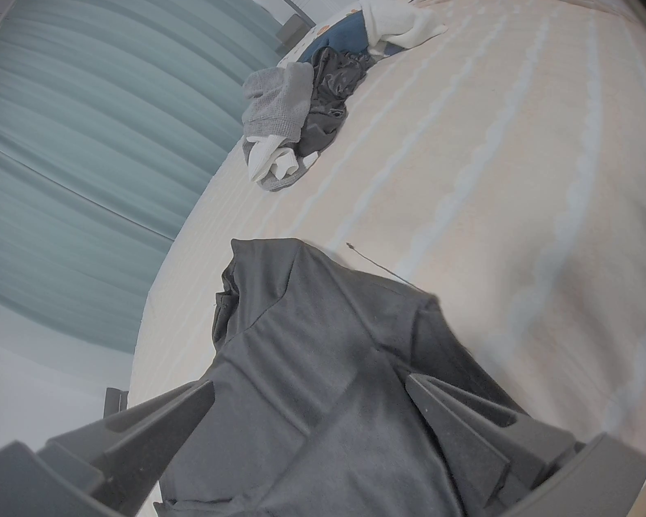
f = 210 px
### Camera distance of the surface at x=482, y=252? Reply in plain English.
Seen from the camera, the surface at x=482, y=252 lies at a depth of 11.5 cm.

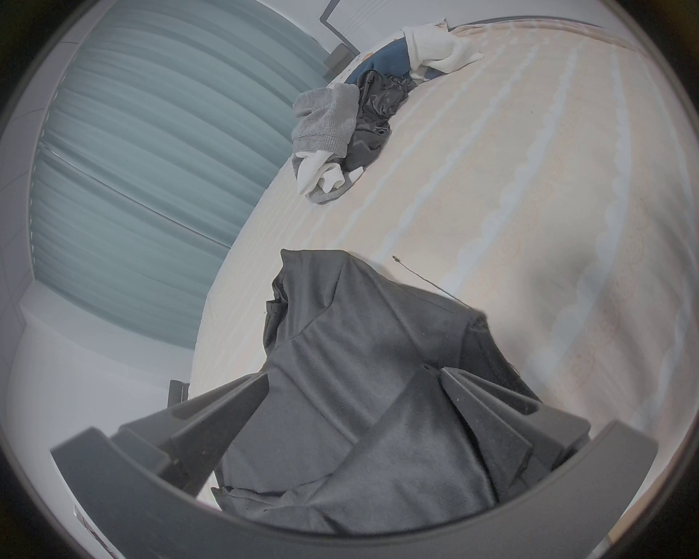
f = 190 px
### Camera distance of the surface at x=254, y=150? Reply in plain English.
Seen from the camera, the surface at x=254, y=150 lies at a depth of 110.3 cm.

